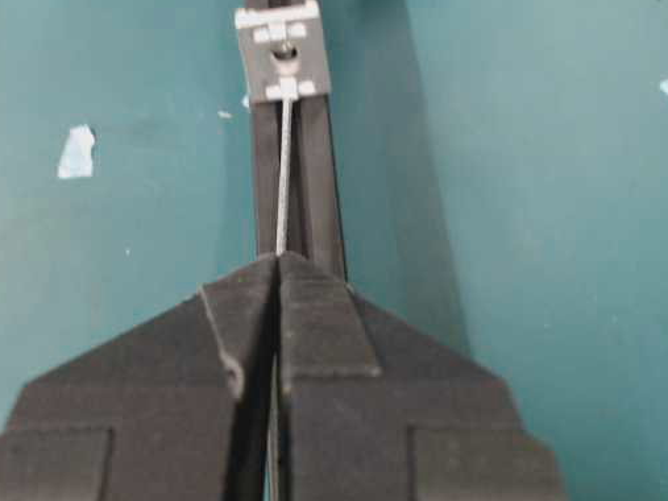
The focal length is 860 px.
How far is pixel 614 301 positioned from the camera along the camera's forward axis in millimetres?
222

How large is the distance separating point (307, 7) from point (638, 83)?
114 mm

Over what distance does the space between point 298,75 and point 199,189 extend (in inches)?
2.24

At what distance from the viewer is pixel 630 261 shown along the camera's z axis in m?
0.227

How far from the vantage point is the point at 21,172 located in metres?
0.258

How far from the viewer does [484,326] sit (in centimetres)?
22.2

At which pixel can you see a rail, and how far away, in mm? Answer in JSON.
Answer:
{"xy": [308, 207], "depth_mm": 199}

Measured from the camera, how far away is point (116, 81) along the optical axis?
0.893ft

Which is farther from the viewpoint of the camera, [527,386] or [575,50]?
[575,50]

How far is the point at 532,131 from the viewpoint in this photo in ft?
0.821

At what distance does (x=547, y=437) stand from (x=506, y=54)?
4.71 inches

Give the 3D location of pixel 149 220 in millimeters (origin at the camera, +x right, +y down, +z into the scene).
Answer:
(-53, -9, 245)

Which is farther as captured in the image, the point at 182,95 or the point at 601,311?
the point at 182,95

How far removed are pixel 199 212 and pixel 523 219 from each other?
91 mm

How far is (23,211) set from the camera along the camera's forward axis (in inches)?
9.87

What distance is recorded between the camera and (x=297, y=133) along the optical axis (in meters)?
0.213

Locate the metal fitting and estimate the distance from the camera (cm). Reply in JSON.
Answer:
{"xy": [281, 49], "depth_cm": 20.1}

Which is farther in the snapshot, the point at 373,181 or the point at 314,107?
the point at 373,181

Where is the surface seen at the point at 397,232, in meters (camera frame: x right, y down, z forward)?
(0.017, -0.005, 0.237)
